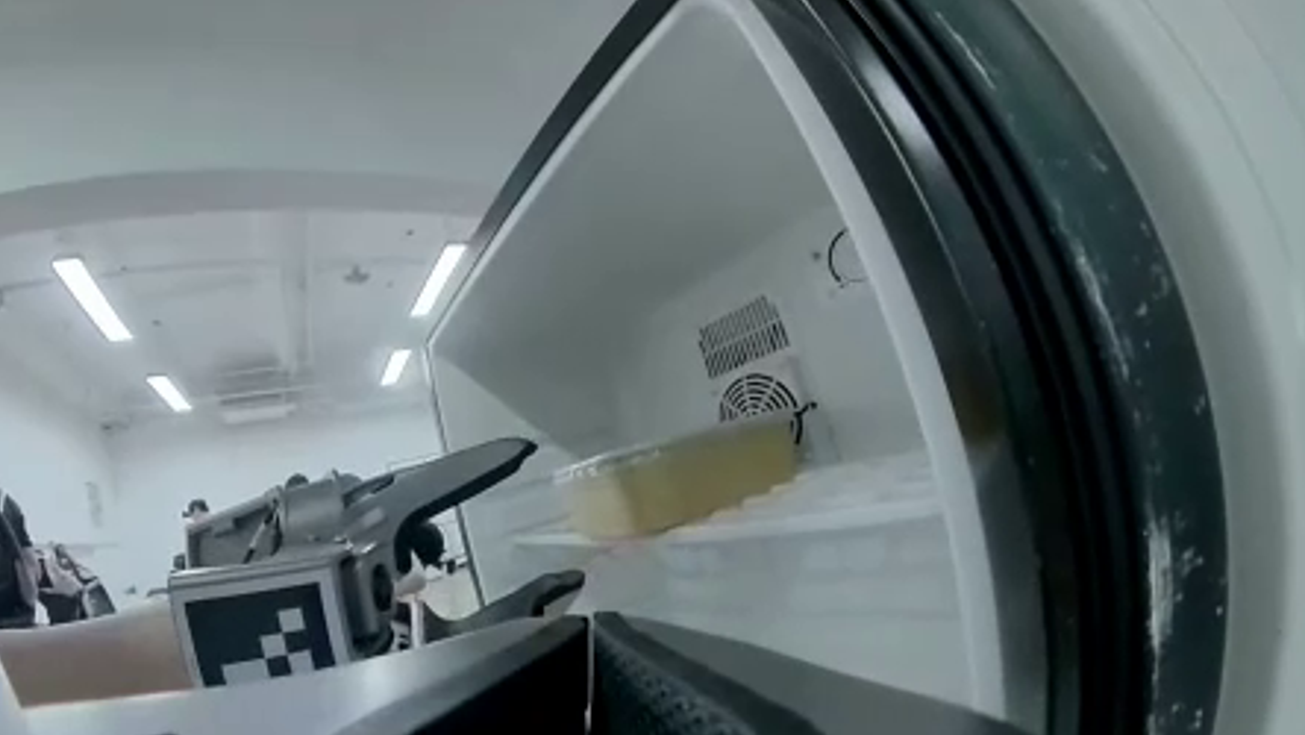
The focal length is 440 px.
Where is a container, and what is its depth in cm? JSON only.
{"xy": [683, 483], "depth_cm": 23.5}
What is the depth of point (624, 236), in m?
0.284
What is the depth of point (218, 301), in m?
2.829
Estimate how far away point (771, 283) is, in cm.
34.0
